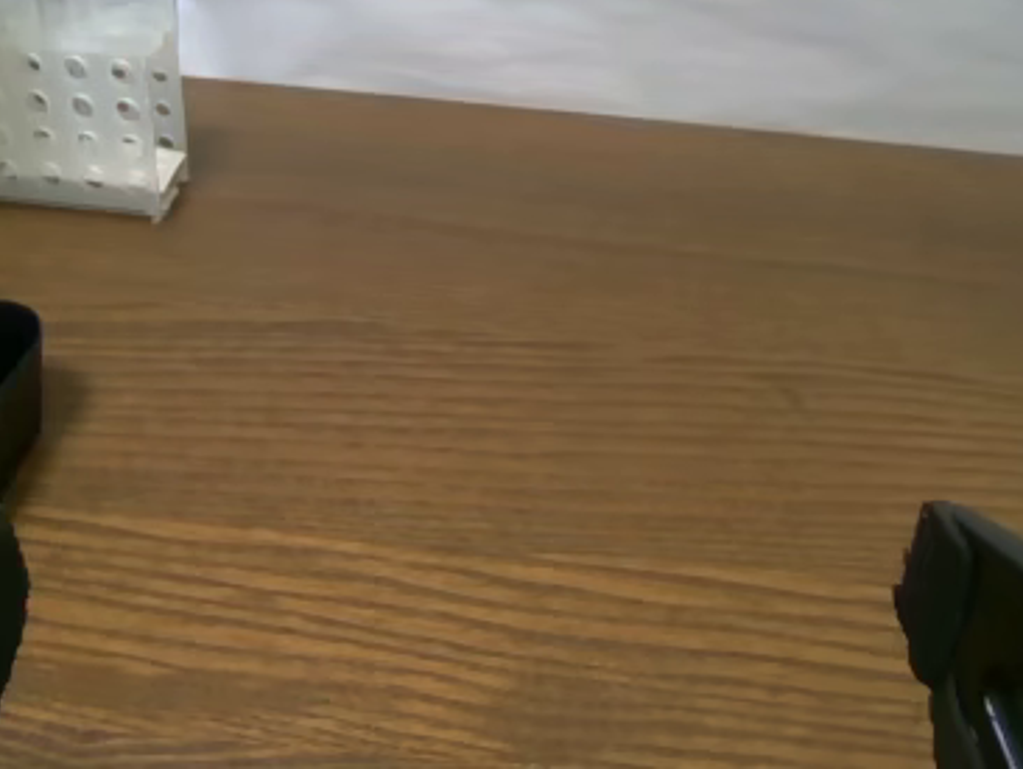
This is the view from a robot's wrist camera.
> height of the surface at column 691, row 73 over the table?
roughly 1.4 inches
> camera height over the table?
roughly 9.8 inches
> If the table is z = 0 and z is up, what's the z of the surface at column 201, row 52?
roughly 0.7 inches
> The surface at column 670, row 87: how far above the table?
roughly 1.0 inches
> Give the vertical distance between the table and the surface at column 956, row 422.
roughly 0.0 inches
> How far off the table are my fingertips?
roughly 6.7 inches
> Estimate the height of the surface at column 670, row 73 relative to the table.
roughly 1.3 inches
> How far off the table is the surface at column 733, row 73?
roughly 1.5 inches
